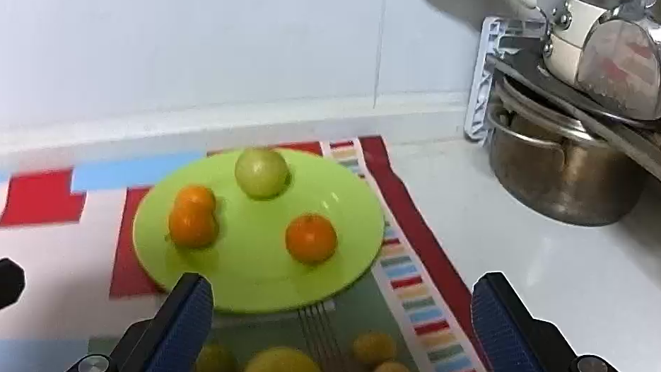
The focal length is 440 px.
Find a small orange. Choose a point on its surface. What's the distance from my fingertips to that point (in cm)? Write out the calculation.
Where the fingertips would meet: pixel (345, 278), depth ≈ 12.9 cm
Small orange: pixel (309, 235), depth ≈ 33.4 cm
Forward = object depth - fingertip depth = 33.4 - 12.9 = 20.5 cm
Right of the fingertips ≈ -2.6 cm
Down from the fingertips ≈ 2.3 cm
Straight-line distance = √(forward² + right² + down²) = √(20.5² + (-2.6)² + 2.3²) = 20.8 cm
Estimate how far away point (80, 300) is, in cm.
29.0
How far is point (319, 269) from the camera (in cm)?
33.3
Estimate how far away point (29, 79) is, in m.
0.381
